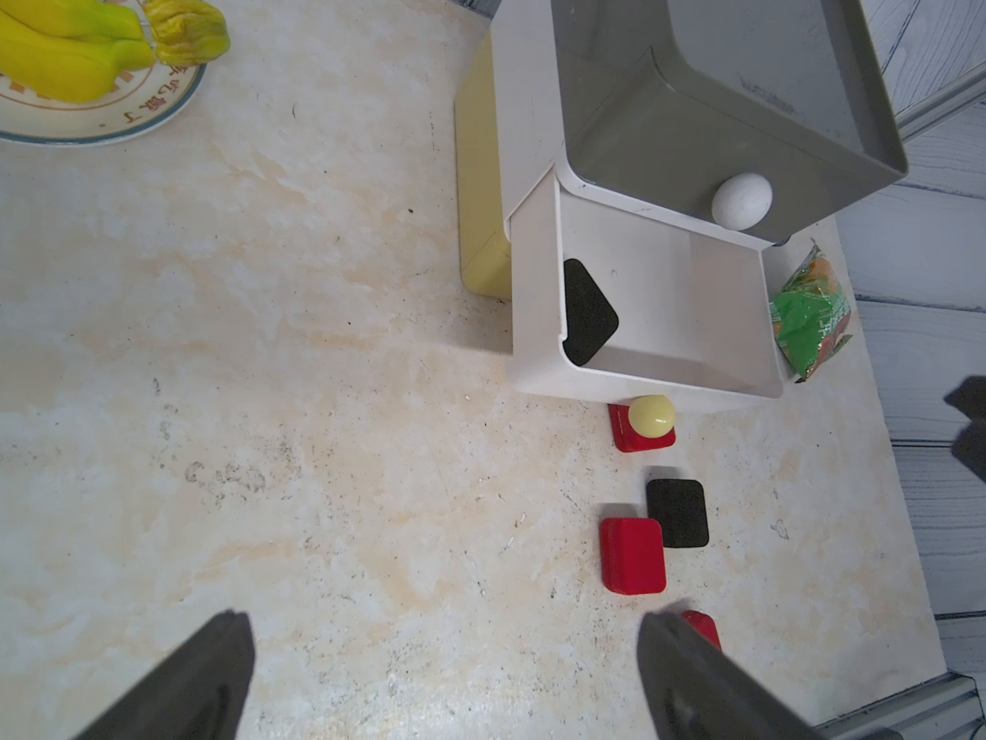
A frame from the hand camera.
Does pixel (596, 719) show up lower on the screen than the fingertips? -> Yes.
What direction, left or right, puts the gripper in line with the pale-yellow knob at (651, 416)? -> Right.
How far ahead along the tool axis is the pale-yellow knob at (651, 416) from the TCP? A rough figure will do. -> 8 in.
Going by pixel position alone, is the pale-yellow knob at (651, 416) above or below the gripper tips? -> Above.
